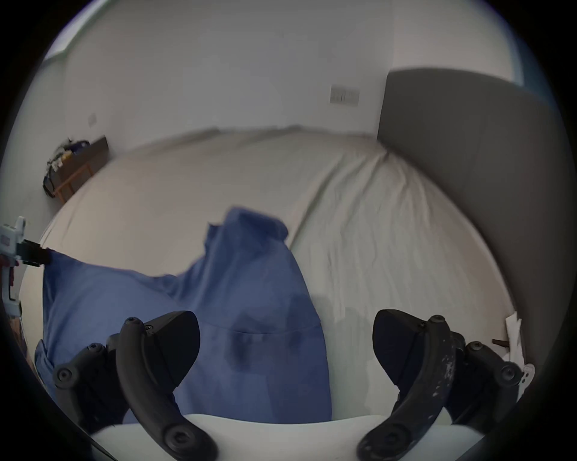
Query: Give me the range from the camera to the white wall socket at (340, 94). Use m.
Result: Around 0.770 m.
